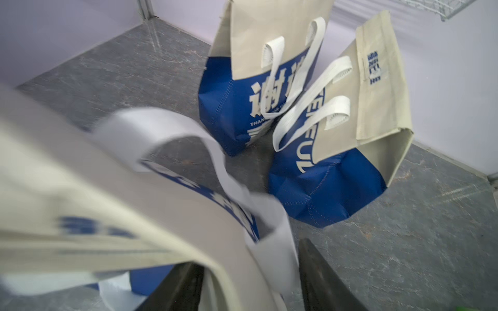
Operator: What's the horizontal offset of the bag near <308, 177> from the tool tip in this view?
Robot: Something like 7.8 cm to the right.
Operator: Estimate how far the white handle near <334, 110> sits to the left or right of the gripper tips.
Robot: 8.5 cm to the right.
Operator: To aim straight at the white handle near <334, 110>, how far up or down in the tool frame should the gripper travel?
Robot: Moving 4.3 cm up aligns it.
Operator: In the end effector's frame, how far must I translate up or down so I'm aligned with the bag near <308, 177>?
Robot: It's 4.8 cm down in the gripper's frame.
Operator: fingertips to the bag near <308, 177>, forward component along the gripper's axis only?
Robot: Approx. 13.5 cm.
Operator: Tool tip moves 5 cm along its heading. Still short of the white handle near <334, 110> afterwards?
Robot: yes
